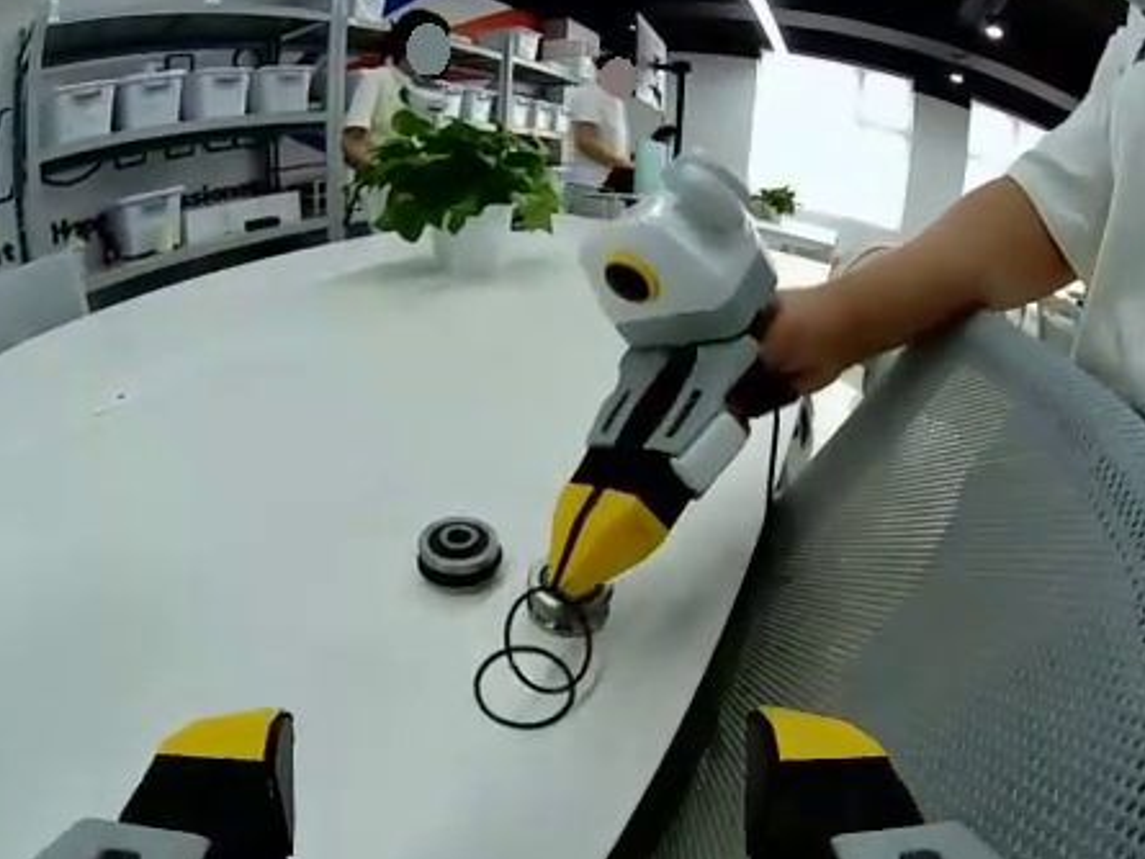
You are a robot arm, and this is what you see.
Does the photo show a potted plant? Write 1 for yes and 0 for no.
1

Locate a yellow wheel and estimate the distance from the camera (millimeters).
no yellow wheel in view

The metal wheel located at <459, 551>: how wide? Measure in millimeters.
43 millimetres

